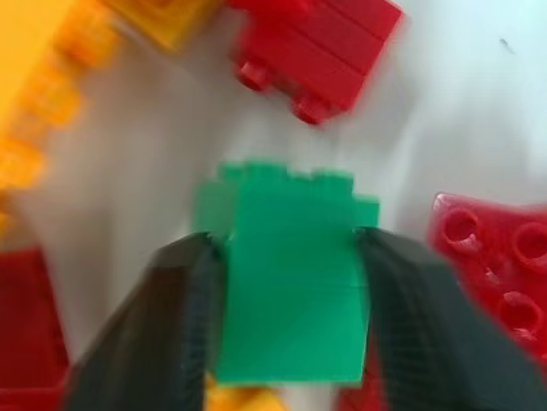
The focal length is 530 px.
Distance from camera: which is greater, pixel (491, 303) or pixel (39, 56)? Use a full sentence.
Between pixel (491, 303) and pixel (39, 56), the one lying at greater depth is pixel (491, 303).
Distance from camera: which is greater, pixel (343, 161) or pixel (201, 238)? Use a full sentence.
Between pixel (343, 161) and pixel (201, 238), the one lying at greater depth is pixel (343, 161).
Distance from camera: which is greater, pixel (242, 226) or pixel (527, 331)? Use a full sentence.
Between pixel (242, 226) and pixel (527, 331), the one lying at greater depth is pixel (527, 331).
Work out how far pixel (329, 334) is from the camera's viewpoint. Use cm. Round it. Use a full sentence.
Pixel (329, 334) appears at a camera distance of 10 cm.
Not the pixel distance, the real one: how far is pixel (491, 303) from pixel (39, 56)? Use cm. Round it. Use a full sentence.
Taking depth into account, pixel (491, 303) and pixel (39, 56) are 11 cm apart.
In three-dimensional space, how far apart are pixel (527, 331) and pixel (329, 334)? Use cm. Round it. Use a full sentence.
The distance from pixel (527, 331) to pixel (329, 334) is 5 cm.
